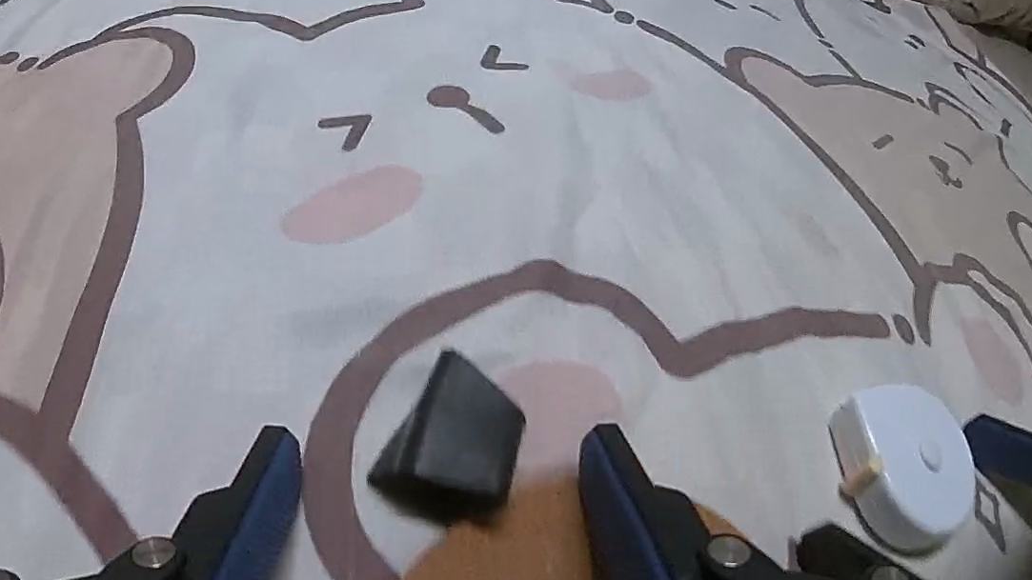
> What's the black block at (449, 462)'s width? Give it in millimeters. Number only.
24
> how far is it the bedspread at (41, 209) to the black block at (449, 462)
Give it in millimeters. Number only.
169
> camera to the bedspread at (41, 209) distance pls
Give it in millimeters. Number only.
174
